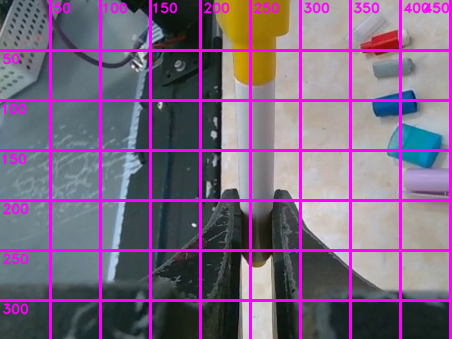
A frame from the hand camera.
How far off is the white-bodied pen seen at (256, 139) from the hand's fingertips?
4.9 centimeters
